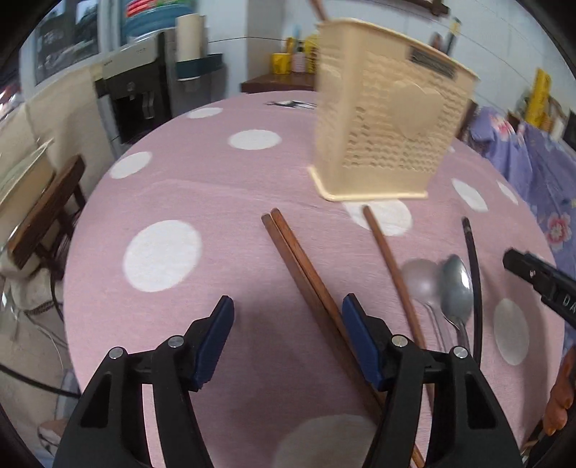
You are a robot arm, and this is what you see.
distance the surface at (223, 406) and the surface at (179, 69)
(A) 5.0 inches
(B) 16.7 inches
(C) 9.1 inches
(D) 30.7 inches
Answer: (D)
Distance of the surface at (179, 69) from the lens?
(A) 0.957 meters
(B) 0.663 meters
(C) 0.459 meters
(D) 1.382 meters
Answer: (C)
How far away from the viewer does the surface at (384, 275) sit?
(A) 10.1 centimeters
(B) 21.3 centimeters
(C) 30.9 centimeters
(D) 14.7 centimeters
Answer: (D)
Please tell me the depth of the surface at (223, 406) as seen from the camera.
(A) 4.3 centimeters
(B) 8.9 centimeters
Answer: (B)
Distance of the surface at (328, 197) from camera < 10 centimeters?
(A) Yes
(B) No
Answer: (B)
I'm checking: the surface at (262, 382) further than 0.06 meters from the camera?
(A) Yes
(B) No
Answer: (A)
